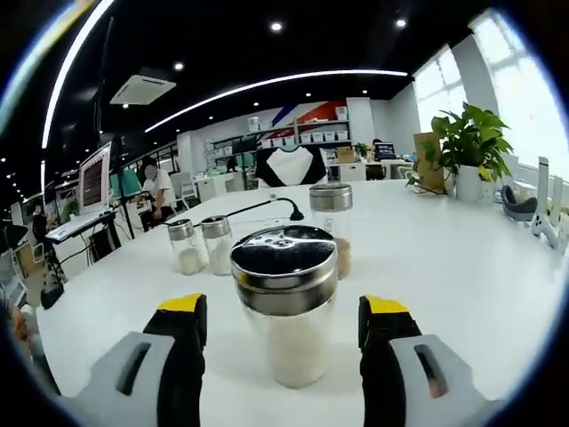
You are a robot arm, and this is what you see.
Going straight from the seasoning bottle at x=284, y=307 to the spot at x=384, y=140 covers 552.2 cm.
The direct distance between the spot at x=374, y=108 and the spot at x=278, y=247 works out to 568.4 cm.
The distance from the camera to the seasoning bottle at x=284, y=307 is 6.9 cm.
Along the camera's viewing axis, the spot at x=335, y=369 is 11.2 cm out.
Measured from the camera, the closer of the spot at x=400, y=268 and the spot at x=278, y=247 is the spot at x=278, y=247.
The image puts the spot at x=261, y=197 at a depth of 85.7 cm.
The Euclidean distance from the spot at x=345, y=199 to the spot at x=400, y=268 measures 13.9 cm.
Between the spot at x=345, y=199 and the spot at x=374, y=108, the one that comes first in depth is the spot at x=345, y=199.
